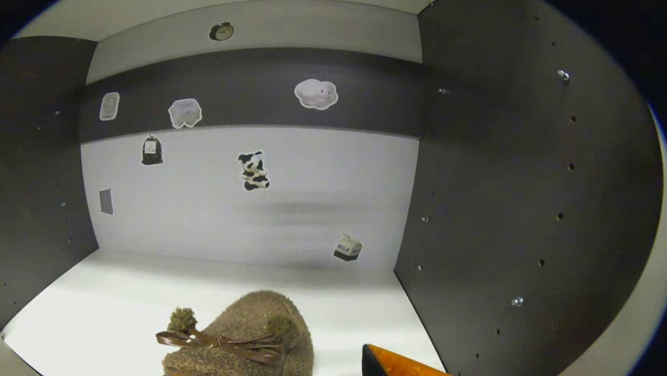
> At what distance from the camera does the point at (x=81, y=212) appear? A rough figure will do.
253 millimeters.
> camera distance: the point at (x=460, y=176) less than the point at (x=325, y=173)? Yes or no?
Yes.
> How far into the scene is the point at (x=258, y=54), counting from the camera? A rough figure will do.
268 millimeters.
